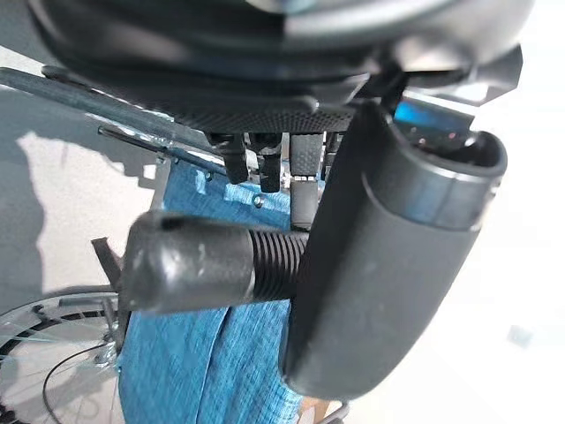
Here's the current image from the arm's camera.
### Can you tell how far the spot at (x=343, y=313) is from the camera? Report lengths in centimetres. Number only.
6.4

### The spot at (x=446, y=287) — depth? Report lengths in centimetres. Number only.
6.2

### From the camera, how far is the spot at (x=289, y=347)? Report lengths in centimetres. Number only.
8.0

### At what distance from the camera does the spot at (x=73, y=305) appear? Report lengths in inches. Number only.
28.3

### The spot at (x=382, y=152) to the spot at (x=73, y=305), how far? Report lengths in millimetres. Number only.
938

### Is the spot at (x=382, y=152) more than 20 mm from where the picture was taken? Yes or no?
yes

